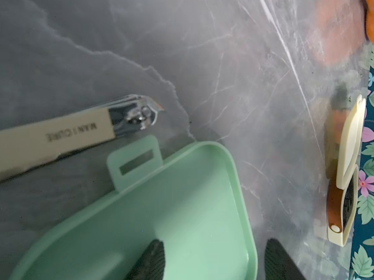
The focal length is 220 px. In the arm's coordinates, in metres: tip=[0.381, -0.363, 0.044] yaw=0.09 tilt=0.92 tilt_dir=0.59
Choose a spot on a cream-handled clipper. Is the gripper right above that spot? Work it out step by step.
Cream-handled clipper: at (50, 139)
Where the gripper would land: (179, 228)
Offset right in the picture ~ -0.052 m
Offset up in the picture ~ 0.049 m
Picture right, in the arm's axes = (cos(yaw), sin(yaw)) = (cos(0.09), sin(0.09)) = (0.996, 0.090)
Picture up, in the arm's axes = (-sin(yaw), cos(yaw)) = (-0.090, 0.996)
Move = offset right * picture right + offset up * picture up = -0.052 * (0.996, 0.090) + 0.049 * (-0.090, 0.996) = (-0.056, 0.044) m
Target = tip + move = (0.381, -0.363) + (-0.056, 0.044) = (0.325, -0.319) m
Distance to move = sqrt((-0.056)**2 + 0.044**2) = 0.071 m
Lined up (within 0.02 m)? 0.071 >= 0.02, so no
